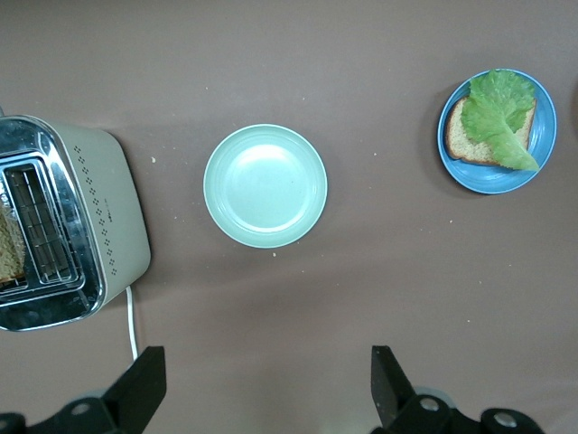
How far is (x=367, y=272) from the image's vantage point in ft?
2.02

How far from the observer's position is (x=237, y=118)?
22.29 inches

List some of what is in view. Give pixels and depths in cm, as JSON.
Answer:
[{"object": "toaster", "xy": [108, 208], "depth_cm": 46.3}, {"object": "blue plate", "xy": [544, 154], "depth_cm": 56.8}]

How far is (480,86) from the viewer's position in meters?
0.54

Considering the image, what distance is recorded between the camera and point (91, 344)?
2.019 feet

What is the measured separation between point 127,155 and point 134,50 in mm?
165

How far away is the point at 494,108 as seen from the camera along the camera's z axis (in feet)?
1.76

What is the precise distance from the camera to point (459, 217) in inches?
23.87

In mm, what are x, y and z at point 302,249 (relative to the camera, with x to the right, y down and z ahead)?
(17, 49, 605)

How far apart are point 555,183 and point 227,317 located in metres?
0.62

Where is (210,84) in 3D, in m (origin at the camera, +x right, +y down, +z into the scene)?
(-0.130, -0.217, 0.556)

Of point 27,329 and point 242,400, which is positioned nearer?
point 27,329

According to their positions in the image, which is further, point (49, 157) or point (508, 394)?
point (508, 394)

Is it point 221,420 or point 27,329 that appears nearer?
point 27,329

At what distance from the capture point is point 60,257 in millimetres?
411

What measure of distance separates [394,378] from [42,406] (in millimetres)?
760

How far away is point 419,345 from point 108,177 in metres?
0.59

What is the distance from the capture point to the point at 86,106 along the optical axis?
55.4 cm
